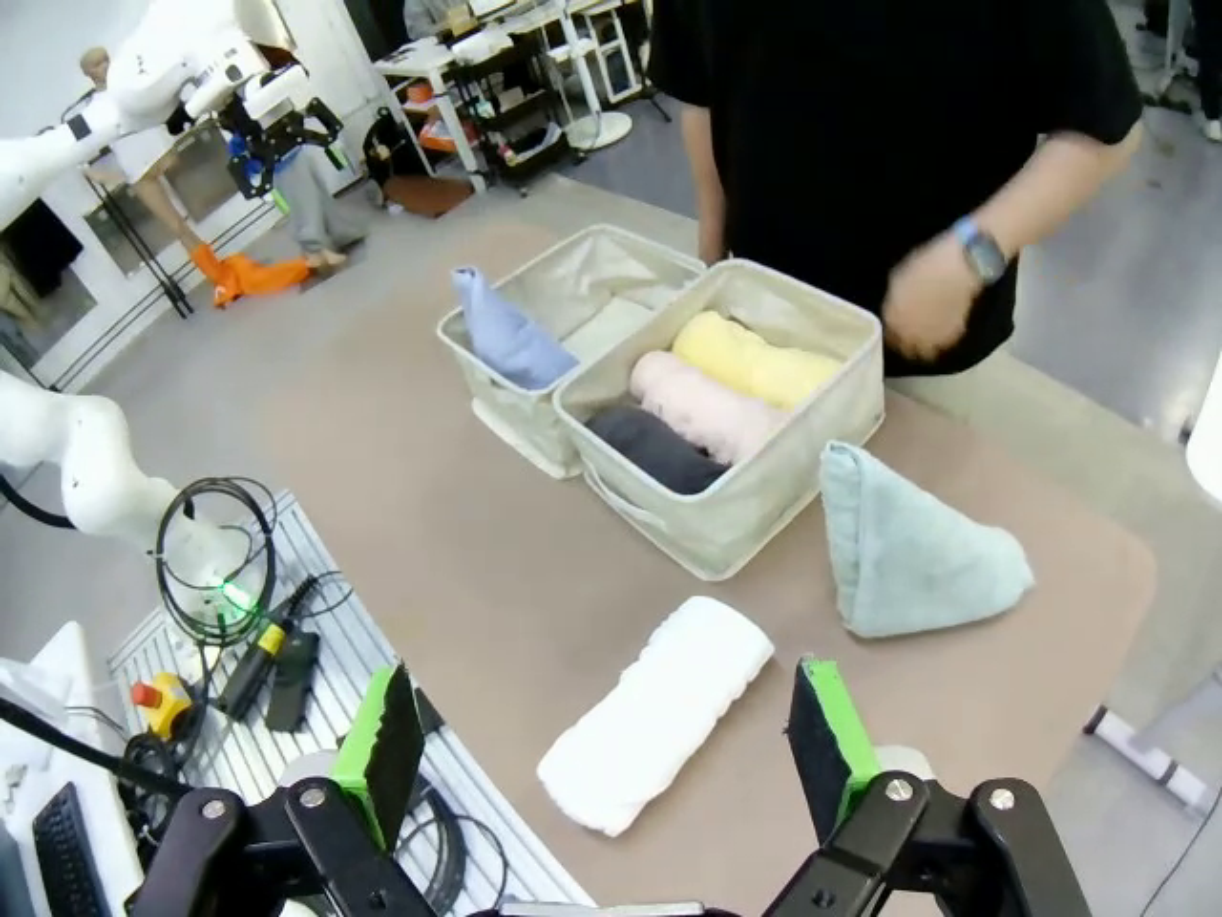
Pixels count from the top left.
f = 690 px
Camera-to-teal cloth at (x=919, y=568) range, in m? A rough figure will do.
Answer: 0.52 meters
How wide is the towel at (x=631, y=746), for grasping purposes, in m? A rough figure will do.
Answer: 0.08 meters
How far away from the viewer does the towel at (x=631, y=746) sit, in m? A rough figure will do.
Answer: 0.52 meters
